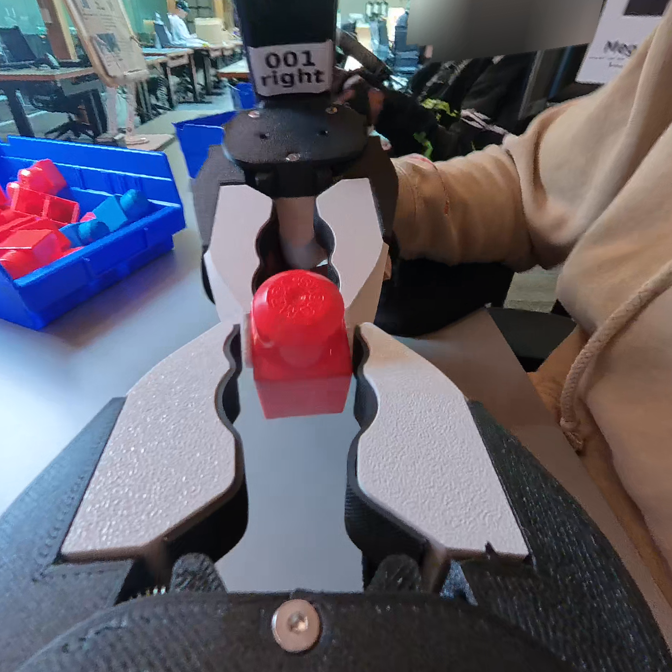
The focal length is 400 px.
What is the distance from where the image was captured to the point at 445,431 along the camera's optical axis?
87 mm

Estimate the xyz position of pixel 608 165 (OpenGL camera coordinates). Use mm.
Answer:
(184, 117, -300)

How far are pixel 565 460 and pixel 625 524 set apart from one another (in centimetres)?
4.0

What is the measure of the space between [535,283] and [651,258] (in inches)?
66.46

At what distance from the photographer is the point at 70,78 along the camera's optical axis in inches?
101.94

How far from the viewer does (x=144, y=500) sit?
0.065 meters

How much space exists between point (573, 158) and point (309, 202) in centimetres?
23.9

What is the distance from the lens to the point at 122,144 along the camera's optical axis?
2.901ft

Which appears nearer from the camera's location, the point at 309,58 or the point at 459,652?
the point at 459,652

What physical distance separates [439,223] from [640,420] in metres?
0.206

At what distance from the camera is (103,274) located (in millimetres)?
360

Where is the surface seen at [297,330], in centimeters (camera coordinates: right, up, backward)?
(-1.1, 0.1, -10.5)

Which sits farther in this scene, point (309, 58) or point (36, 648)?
point (309, 58)

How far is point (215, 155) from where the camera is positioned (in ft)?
0.660

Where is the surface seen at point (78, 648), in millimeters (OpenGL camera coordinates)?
(-31, -37, -43)

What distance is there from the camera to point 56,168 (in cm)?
46.1

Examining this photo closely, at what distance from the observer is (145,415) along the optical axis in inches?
3.27

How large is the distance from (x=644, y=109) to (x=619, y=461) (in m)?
0.214

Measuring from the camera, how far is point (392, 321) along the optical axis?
1.109 feet

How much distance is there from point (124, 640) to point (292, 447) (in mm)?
202
